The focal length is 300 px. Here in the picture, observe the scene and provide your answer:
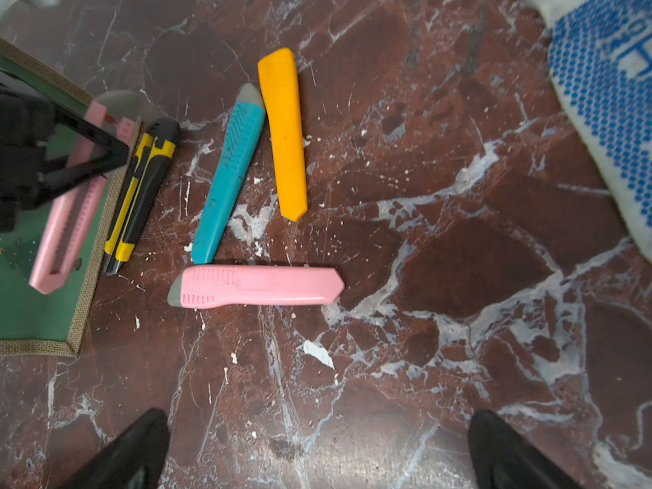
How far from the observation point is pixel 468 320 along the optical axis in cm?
19.5

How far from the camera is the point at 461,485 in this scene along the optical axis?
0.592 ft

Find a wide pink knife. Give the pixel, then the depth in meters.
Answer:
[258, 285], 0.236 meters

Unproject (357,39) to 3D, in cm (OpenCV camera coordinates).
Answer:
(2.5, -15.9, 25.8)

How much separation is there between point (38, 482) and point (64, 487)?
1.265 ft

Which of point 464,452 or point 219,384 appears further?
point 219,384

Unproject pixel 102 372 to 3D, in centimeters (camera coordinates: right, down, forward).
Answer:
(-22.3, 11.9, 29.5)

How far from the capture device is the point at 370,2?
0.260 m

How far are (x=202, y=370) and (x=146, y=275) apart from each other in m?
0.110

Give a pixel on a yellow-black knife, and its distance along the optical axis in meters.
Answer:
[141, 187], 0.296 meters

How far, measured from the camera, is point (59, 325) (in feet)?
1.001

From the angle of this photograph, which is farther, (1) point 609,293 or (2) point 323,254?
(2) point 323,254

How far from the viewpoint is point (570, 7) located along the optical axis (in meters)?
0.198

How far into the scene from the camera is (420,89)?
232 mm

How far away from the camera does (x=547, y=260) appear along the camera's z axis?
0.610 ft

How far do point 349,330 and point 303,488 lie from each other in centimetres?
10.7

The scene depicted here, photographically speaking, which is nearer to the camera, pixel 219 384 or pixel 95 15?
pixel 219 384

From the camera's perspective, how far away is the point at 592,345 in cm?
17.2

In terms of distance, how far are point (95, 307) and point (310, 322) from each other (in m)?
0.248
